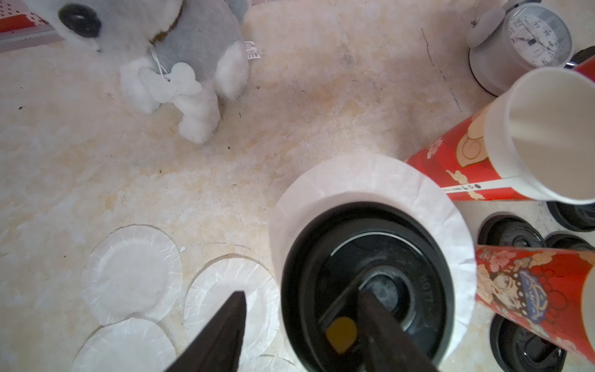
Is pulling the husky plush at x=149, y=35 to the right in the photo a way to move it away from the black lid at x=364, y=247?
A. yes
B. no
B
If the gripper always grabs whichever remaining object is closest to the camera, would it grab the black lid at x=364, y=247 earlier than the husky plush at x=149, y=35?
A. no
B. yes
B
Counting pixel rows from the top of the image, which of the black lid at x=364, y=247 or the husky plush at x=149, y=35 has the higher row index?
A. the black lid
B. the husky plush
A
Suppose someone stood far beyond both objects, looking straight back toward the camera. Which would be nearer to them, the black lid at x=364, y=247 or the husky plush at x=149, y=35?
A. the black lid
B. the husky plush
B
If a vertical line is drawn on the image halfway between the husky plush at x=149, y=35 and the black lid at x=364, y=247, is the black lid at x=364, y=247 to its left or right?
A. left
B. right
B
